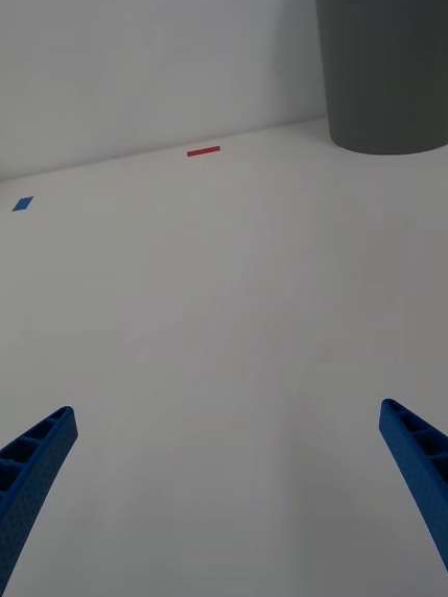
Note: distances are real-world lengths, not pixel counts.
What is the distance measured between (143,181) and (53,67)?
18.5cm

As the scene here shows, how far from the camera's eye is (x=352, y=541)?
0.16 m

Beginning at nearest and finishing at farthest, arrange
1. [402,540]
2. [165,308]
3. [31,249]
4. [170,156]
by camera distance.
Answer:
[402,540]
[165,308]
[31,249]
[170,156]

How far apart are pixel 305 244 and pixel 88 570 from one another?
26.6 centimetres

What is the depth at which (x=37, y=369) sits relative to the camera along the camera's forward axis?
286 millimetres

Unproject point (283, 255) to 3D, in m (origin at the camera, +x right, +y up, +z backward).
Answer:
(0.049, 0.036, -0.338)

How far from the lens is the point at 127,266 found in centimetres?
36.9

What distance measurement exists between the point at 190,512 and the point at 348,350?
0.419 ft

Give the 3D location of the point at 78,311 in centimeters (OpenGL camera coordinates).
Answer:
(-11.6, -1.1, -33.1)

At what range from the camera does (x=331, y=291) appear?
29.2cm

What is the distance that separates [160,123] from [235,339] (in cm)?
40.6

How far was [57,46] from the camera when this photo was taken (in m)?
0.50

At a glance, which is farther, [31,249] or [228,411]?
[31,249]

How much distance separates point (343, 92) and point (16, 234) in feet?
1.29

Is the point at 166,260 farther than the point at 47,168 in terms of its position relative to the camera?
No

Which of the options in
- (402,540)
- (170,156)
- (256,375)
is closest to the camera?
(402,540)

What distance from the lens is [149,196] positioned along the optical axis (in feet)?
1.56

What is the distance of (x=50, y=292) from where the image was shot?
359 mm

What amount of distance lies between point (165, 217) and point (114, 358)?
0.632ft

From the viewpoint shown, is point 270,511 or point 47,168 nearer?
point 270,511

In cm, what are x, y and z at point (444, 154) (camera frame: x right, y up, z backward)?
(23.2, 15.1, -42.5)

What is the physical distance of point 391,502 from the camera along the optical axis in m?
0.17

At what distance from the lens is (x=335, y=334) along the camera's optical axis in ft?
0.85
